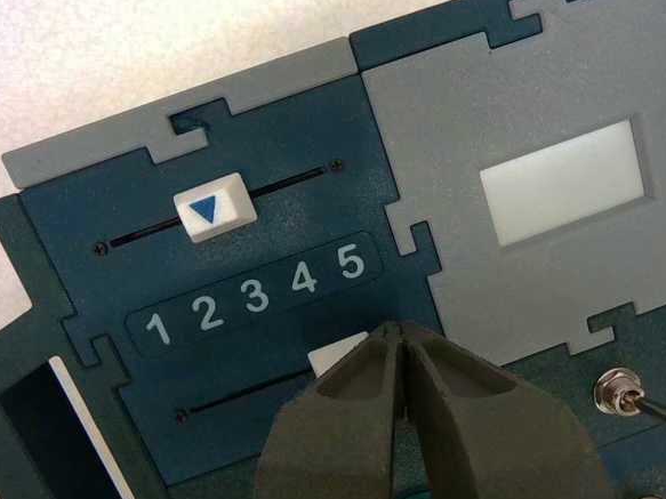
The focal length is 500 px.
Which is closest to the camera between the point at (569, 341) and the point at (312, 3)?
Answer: The point at (569, 341)
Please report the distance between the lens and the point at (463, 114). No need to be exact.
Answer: 14 centimeters
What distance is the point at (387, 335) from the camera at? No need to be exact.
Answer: 12 centimeters
